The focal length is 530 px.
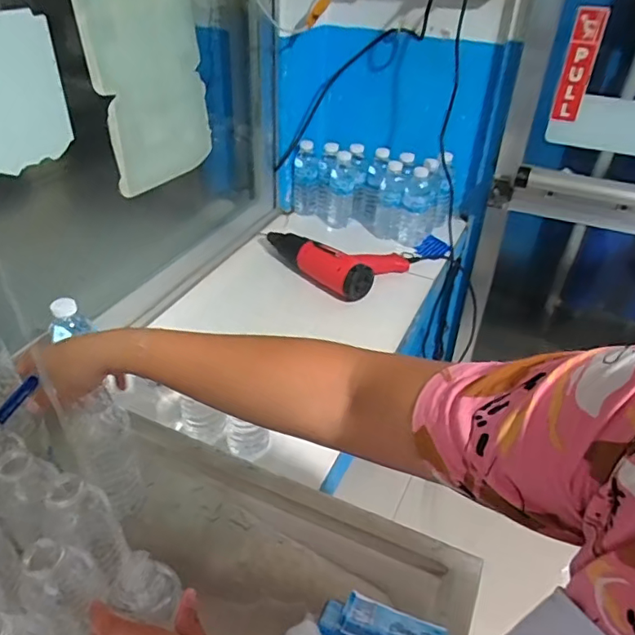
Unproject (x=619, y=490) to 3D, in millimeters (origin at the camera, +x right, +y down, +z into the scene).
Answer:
(136, 77, 237)

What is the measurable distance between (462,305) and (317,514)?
93.6 cm

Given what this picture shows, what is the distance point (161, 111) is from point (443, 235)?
27.19 inches

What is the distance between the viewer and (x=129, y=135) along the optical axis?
795 millimetres

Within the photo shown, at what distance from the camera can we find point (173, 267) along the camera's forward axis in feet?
3.539

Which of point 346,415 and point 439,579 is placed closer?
point 346,415

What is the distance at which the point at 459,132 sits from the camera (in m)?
1.194

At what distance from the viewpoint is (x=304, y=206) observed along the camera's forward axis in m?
1.289

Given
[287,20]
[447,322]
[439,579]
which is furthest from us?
[447,322]

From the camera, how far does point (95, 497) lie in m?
0.475

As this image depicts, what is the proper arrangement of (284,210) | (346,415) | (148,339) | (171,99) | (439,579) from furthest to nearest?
1. (284,210)
2. (171,99)
3. (439,579)
4. (148,339)
5. (346,415)

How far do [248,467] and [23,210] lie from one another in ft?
2.108

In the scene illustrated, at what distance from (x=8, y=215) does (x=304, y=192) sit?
626 millimetres

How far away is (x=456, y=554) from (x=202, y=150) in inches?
29.91

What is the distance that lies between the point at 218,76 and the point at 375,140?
385 millimetres

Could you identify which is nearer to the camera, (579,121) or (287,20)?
(579,121)

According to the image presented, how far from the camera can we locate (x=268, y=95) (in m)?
1.124

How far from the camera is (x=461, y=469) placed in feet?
1.058

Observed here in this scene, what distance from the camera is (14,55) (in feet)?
2.002

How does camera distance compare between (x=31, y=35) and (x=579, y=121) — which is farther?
(x=579, y=121)

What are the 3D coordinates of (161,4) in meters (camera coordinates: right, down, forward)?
(-0.232, -0.465, 0.784)

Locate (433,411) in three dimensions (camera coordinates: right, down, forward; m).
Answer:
(0.073, 0.059, 0.329)

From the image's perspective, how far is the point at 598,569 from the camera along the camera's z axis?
9.61 inches
